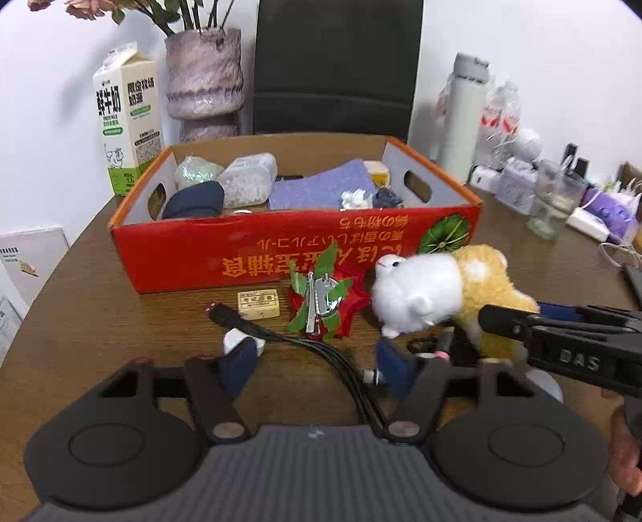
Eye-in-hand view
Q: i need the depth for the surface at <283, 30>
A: It's 33 cm away.
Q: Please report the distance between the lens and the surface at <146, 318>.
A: Looks like 21 cm.
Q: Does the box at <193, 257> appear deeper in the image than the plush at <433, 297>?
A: yes
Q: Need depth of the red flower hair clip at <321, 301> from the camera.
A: 20 cm from the camera.
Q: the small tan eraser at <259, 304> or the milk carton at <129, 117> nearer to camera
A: The small tan eraser is nearer.
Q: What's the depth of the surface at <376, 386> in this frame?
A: Roughly 18 cm.
